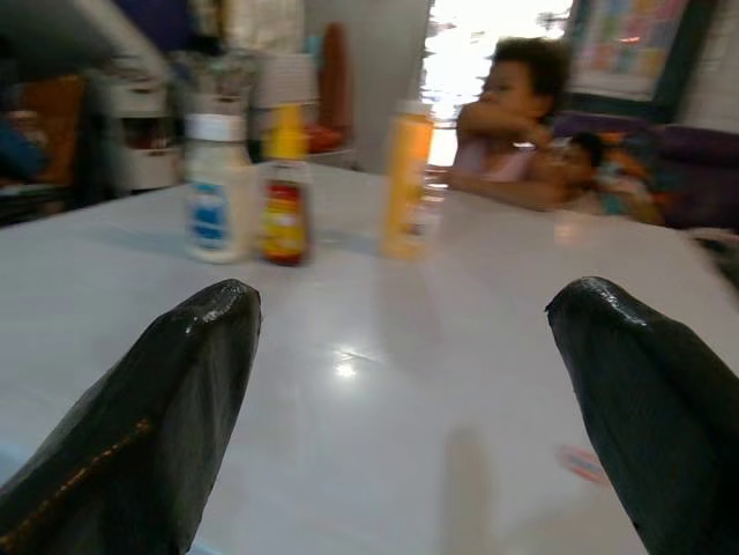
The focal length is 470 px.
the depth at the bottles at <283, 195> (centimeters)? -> 45.2cm, roughly.
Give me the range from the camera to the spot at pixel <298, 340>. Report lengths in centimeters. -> About 35.2cm from the camera.
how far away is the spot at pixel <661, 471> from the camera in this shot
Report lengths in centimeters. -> Roughly 6.9cm.
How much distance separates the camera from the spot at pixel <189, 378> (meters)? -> Approximately 0.066m.
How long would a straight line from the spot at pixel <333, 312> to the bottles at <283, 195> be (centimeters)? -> About 13.3cm.
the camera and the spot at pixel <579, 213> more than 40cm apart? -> yep
